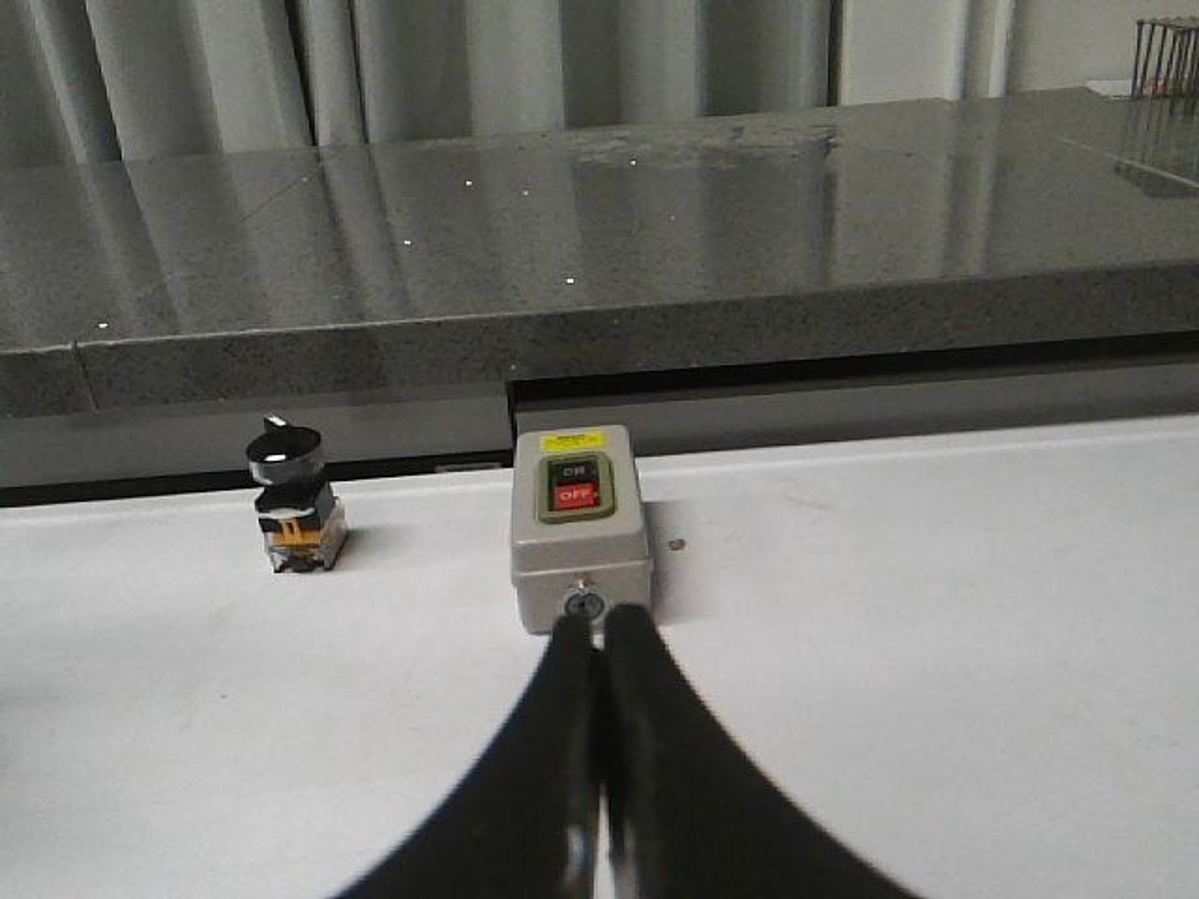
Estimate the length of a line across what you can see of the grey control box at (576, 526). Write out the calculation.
Actual size ≈ 5.4 cm
Edges: (513, 536), (642, 516)
Size in pixels = √((642 − 513)² + (536 − 516)²) = 131 px
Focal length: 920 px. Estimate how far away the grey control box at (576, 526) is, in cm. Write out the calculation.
Depth = focal length × actual size ÷ size in pixels = 920 × 5.4 ÷ 131 = 37.9 cm
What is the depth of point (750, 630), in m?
0.391
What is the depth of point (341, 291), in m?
0.543
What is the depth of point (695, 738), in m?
0.082
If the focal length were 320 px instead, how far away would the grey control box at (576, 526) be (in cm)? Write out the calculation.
Depth = focal length × actual size ÷ size in pixels = 320 × 5.4 ÷ 131 = 13.2 cm
